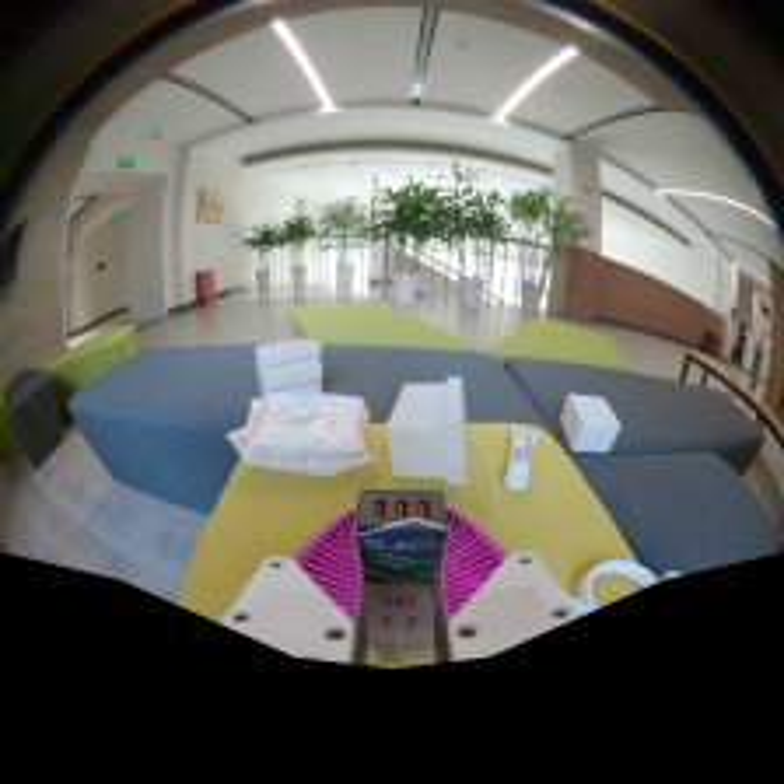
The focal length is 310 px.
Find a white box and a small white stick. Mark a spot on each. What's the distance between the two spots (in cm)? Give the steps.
White box: at (428, 432), depth ≈ 28.7 cm
Small white stick: at (519, 456), depth ≈ 31.3 cm
Offset in the image plane ≈ 11.1 cm
Depth offset = 31.3 − 28.7 = 2.6 cm
Total distance = √(offset in the image plane² + depth offset²) = √(11.1² + 2.6²) = 11.4 cm
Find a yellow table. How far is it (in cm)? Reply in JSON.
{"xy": [253, 512], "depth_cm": 25.9}
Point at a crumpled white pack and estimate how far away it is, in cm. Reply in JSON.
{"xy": [302, 432], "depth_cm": 32.1}
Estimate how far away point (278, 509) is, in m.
0.267
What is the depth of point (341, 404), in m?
0.372
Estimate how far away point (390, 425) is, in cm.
29.5
